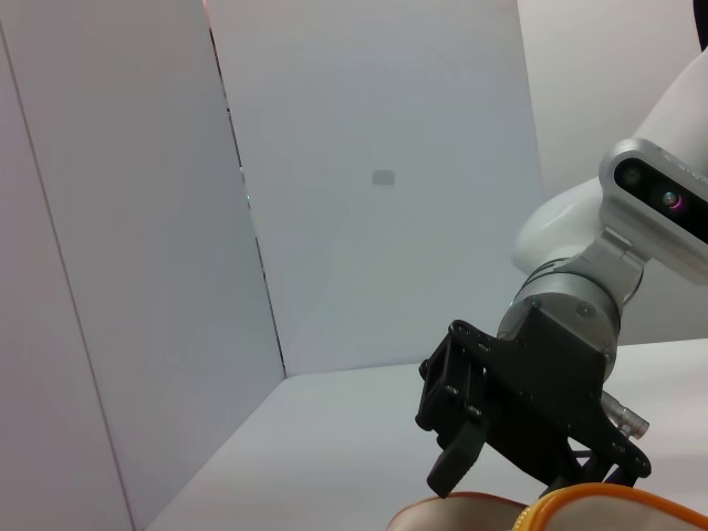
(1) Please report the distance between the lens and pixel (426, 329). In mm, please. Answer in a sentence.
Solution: Measured from the camera, pixel (426, 329) is 950 millimeters away.
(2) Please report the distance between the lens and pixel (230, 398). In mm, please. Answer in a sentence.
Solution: Measured from the camera, pixel (230, 398) is 842 millimeters away.
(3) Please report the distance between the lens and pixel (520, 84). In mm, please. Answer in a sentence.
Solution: Measured from the camera, pixel (520, 84) is 857 millimeters away.
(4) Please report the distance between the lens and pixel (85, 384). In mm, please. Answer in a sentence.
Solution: Measured from the camera, pixel (85, 384) is 601 millimeters away.
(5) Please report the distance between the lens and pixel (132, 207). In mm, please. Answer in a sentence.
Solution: Measured from the camera, pixel (132, 207) is 705 millimeters away.
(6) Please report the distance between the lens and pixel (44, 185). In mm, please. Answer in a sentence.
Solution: Measured from the camera, pixel (44, 185) is 590 millimeters away.
